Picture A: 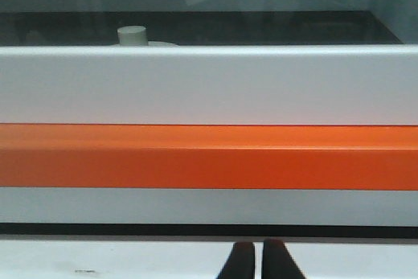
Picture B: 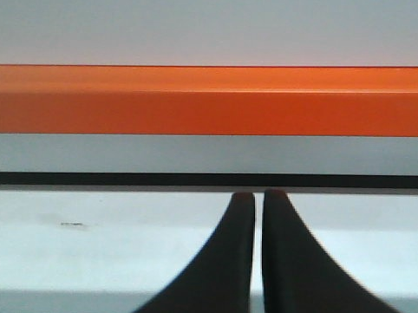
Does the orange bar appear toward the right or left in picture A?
left

